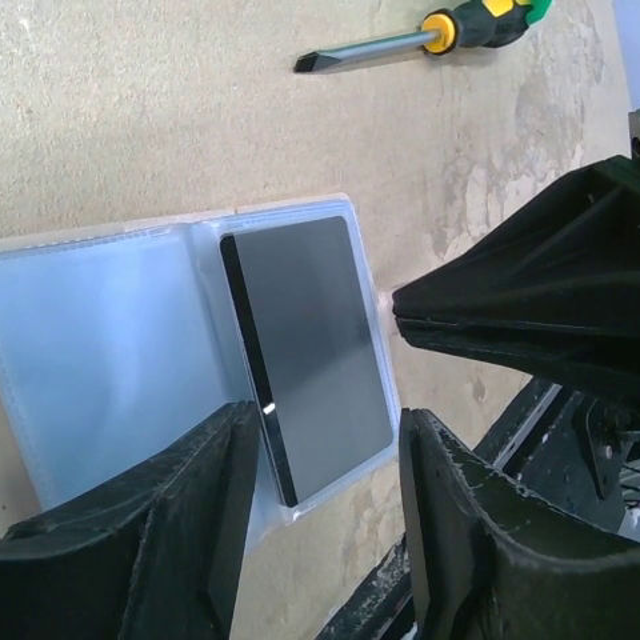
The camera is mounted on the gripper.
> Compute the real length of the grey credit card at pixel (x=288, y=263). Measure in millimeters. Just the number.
85
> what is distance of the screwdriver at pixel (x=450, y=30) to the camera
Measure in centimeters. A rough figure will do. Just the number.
27
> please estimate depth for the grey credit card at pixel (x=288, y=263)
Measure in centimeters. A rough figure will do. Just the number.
18
